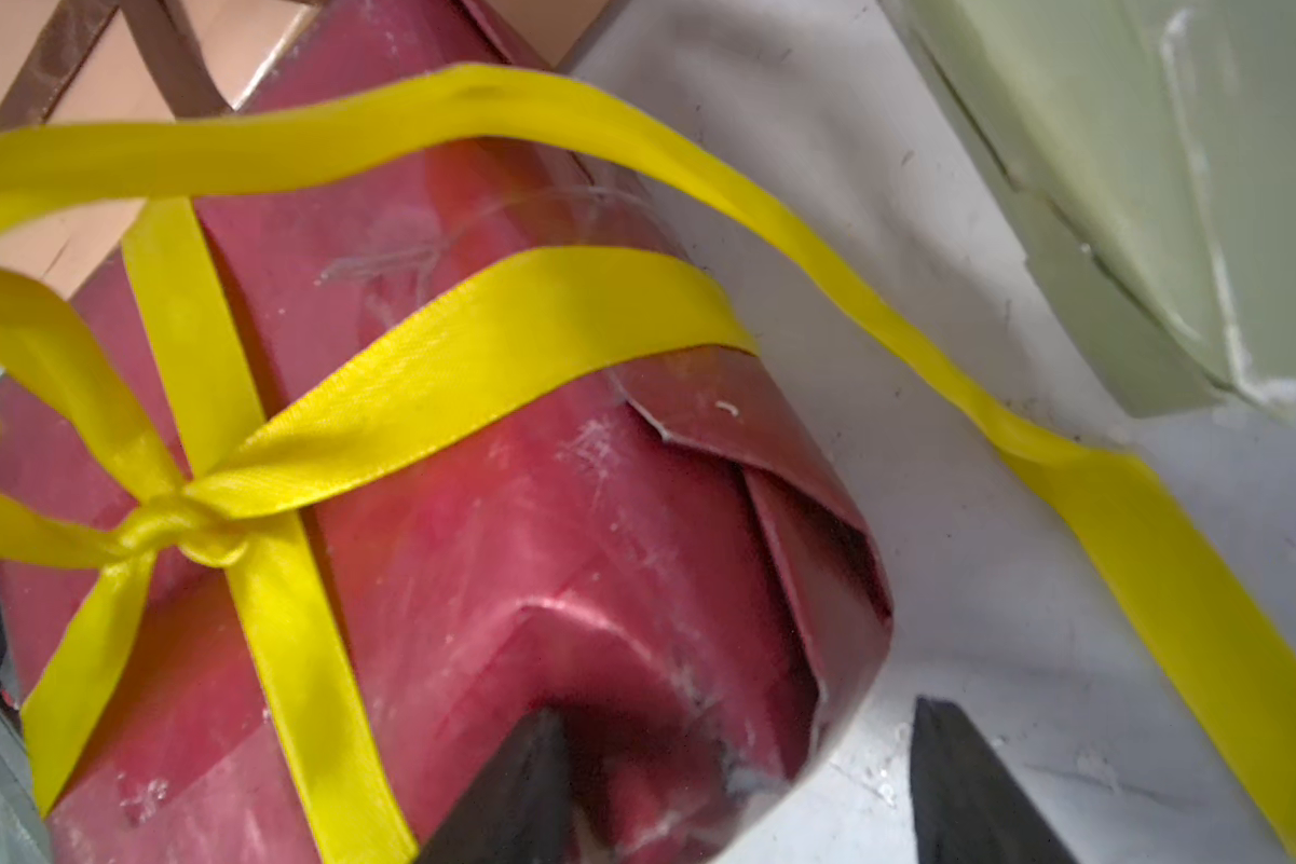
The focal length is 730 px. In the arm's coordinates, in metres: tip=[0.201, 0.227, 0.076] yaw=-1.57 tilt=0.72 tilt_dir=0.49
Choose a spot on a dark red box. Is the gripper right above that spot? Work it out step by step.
Dark red box: pixel (608, 530)
Spot straight below the gripper: (736, 748)
Offset right in the image ≈ -0.012 m
Offset up in the image ≈ 0.026 m
Image right, in the arm's axes = (cos(yaw), sin(yaw)) = (cos(-1.57), sin(-1.57)) = (0.001, -1.000)
Image up, in the arm's axes = (-sin(yaw), cos(yaw)) = (1.000, 0.001)
Move = offset right · image right + offset up · image up = -0.012 · (0.001, -1.000) + 0.026 · (1.000, 0.001) = (0.026, 0.012) m
Target = tip + move = (0.201, 0.227) + (0.026, 0.012) = (0.227, 0.239) m
Length of the move = √(0.026² + 0.012²) = 0.029 m
Lined up (within 0.02 m)? 0.029 ≥ 0.02, so no
